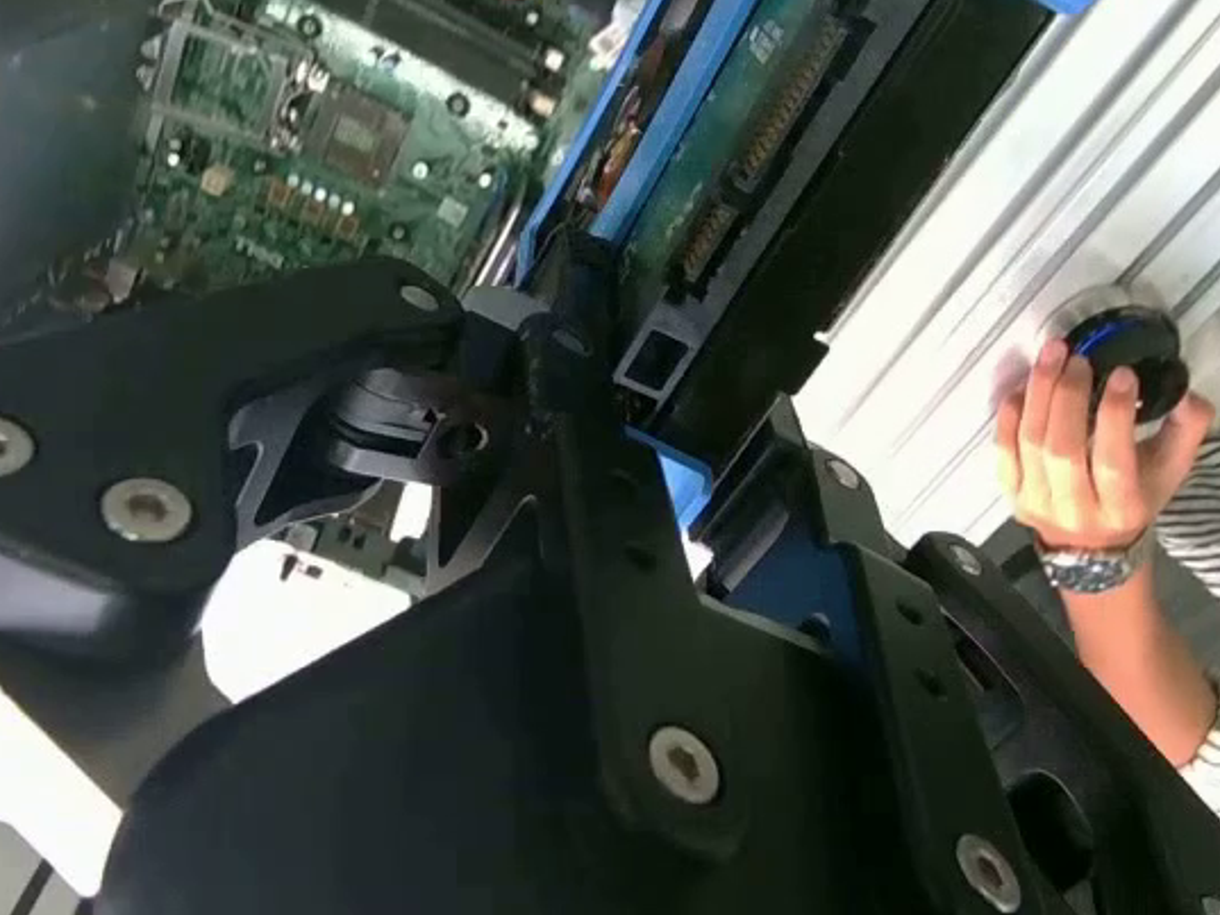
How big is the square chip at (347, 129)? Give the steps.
Real size ≈ 4.0 cm
Endpoints: (318, 115), (396, 154)
Apparent size = √((396 - 318)² + (154 - 115)²) = 87 px
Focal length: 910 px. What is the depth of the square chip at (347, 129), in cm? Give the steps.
Distance = focal length × real size / apparent size = 910 × 4.0 / 87 = 41.8 cm
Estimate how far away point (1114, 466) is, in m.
0.457
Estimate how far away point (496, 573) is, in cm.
8.2
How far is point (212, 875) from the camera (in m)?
0.051
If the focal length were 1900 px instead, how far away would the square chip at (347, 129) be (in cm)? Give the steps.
Distance = focal length × real size / apparent size = 1900 × 4.0 / 87 = 87.4 cm
